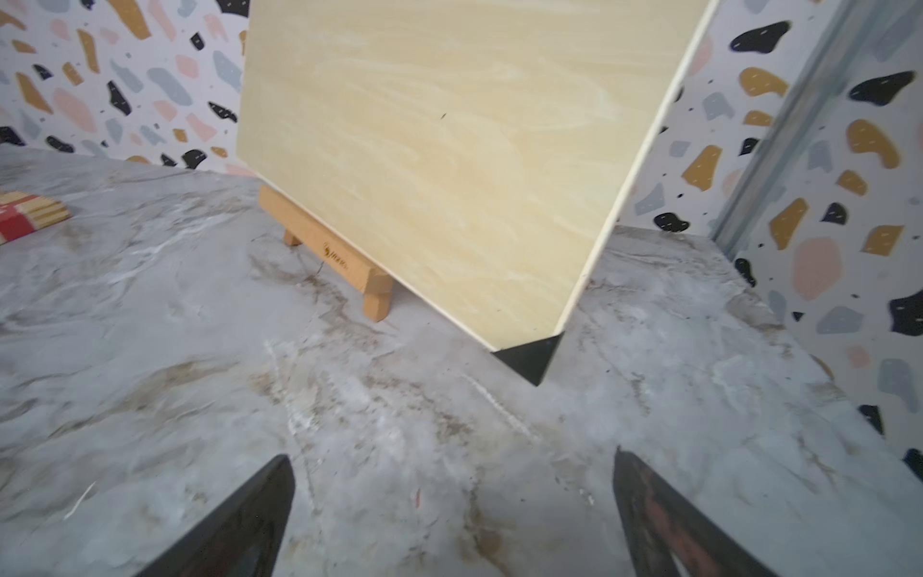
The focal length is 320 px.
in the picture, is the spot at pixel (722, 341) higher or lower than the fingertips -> The spot at pixel (722, 341) is higher in the picture.
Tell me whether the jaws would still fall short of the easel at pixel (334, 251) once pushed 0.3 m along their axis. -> No.
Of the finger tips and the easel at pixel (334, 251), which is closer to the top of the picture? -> The easel at pixel (334, 251) is nearer the top of the picture than the finger tips.
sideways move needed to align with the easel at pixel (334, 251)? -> From here, 0.099 m to the left.
